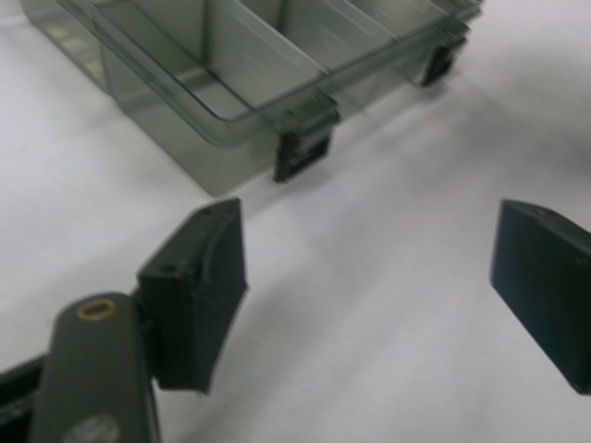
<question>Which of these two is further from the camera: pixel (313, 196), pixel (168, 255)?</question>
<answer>pixel (313, 196)</answer>
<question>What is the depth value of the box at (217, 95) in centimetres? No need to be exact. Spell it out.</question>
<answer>nineteen centimetres</answer>
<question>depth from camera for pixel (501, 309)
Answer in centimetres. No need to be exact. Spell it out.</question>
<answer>sixteen centimetres</answer>
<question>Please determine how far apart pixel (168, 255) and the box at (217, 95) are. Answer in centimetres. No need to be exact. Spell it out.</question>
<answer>thirteen centimetres</answer>
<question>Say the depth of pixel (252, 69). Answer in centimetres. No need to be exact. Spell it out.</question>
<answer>seventeen centimetres</answer>
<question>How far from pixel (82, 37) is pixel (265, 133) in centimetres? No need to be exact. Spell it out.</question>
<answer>eight centimetres</answer>
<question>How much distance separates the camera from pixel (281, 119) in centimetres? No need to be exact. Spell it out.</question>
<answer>fourteen centimetres</answer>
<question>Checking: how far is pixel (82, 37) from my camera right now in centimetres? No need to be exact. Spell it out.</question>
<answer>sixteen centimetres</answer>
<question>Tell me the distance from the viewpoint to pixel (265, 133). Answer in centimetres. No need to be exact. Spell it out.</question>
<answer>fourteen centimetres</answer>
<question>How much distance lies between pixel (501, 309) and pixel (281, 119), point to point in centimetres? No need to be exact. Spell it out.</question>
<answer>eleven centimetres</answer>
